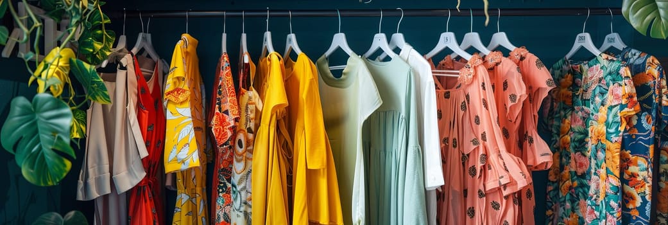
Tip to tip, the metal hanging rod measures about 2.14 m.
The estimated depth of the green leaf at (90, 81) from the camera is 2.04 m.
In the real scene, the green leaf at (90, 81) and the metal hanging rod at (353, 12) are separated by 1.22 m, point to point.
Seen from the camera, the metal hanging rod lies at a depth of 2.89 m.
